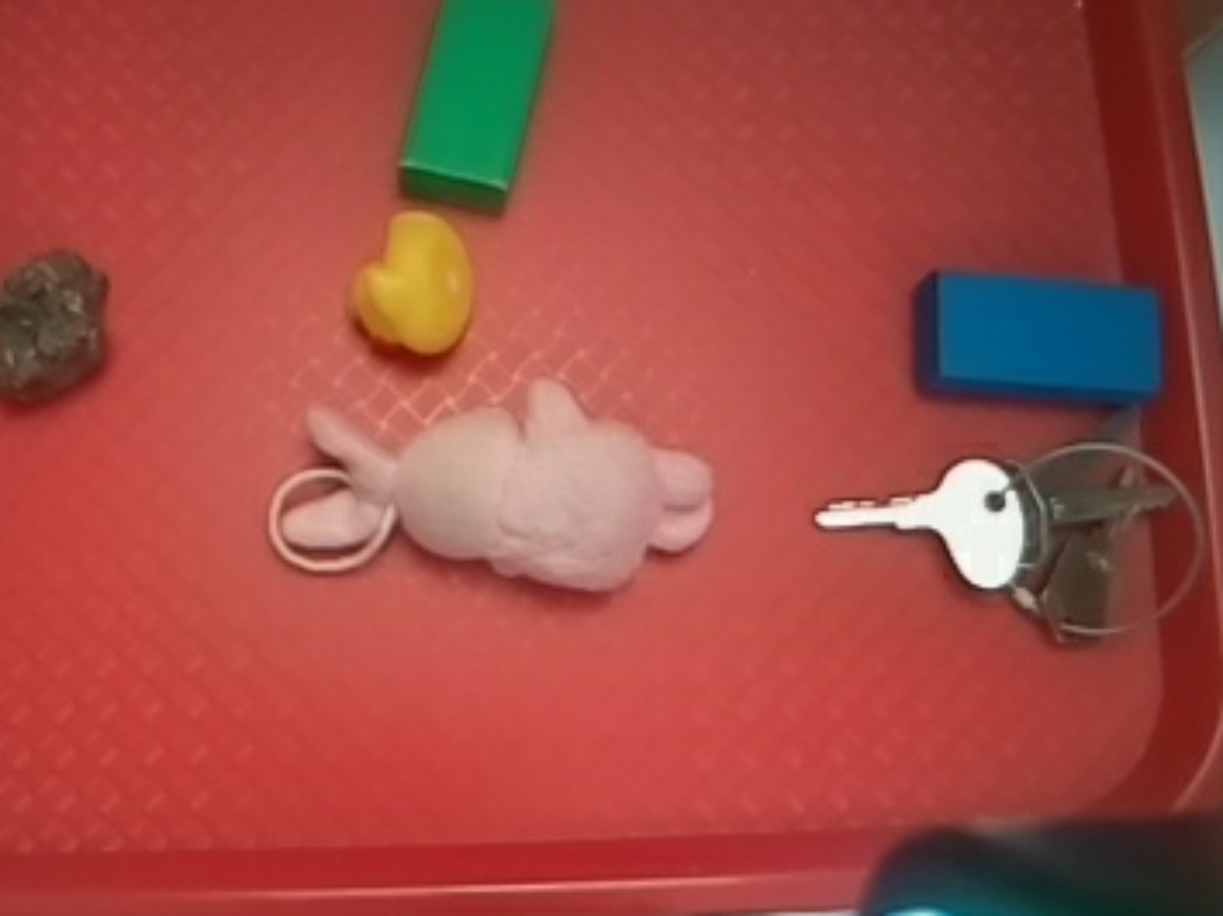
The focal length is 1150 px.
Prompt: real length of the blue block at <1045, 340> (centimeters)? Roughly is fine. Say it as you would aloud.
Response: Six centimetres

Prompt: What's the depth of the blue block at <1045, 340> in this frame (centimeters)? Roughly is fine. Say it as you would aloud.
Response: Twenty-nine centimetres

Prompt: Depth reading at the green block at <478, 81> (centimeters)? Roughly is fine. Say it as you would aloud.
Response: Thirty centimetres

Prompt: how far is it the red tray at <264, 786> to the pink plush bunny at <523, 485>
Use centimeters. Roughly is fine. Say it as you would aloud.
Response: Ten centimetres

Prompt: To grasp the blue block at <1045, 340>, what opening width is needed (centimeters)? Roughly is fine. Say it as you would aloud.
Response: Three centimetres

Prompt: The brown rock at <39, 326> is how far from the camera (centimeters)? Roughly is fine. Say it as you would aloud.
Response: Twenty-nine centimetres

